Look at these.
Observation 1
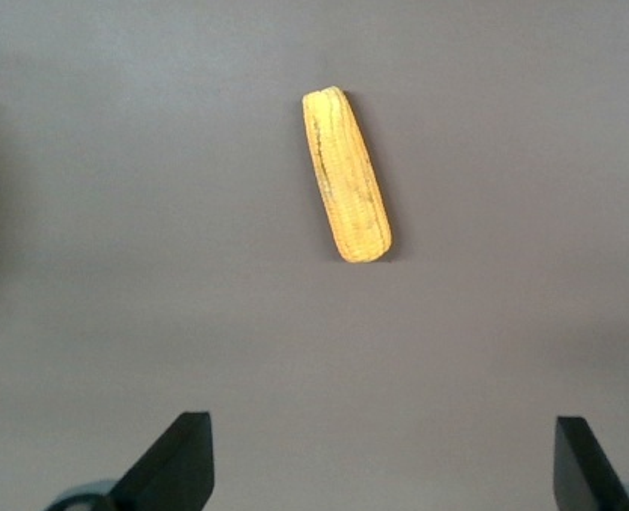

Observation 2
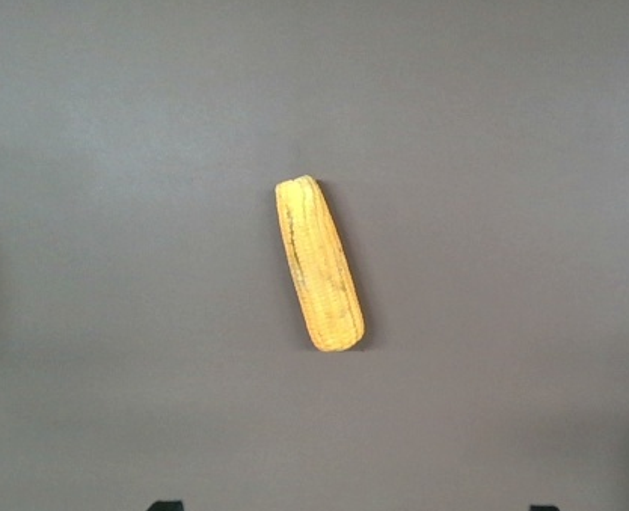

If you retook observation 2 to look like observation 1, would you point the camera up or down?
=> Down.
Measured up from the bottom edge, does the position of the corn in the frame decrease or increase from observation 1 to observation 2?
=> Decrease.
